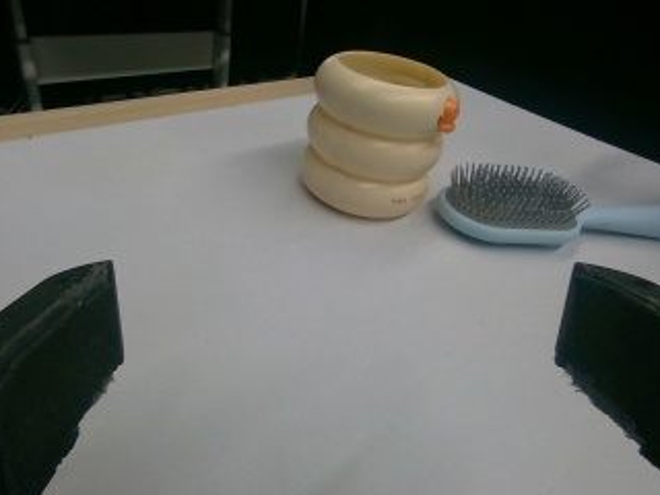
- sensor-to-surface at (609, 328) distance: 8.3 centimeters.
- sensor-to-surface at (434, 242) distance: 33.7 centimeters.
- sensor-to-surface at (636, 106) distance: 107.8 centimeters.
